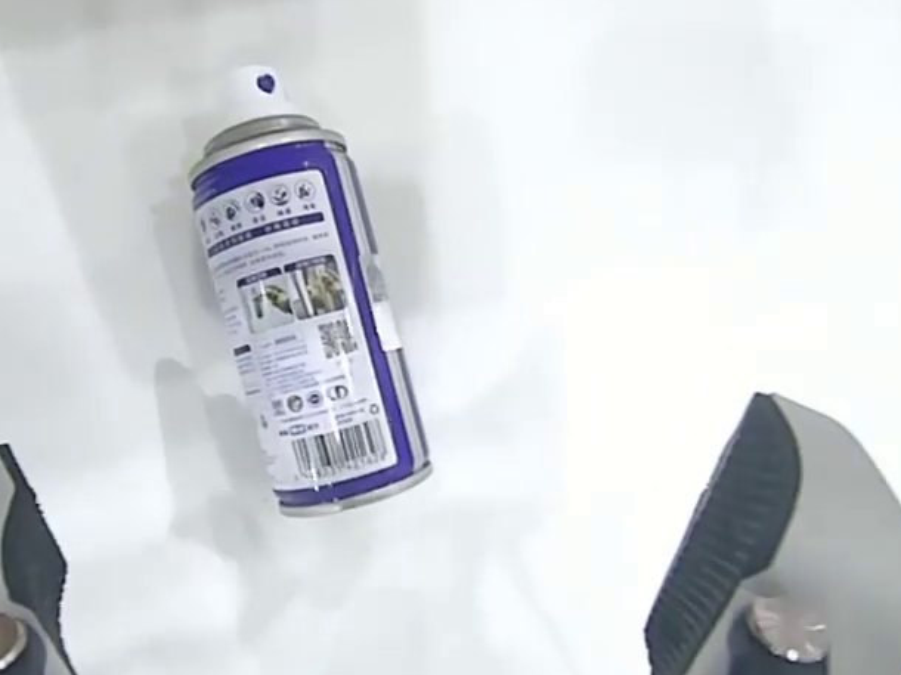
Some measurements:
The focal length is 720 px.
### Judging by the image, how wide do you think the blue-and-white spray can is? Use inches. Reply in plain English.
I'd say 1.6 in.

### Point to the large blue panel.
I can't find the large blue panel in this picture.

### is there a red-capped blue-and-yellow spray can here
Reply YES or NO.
NO.

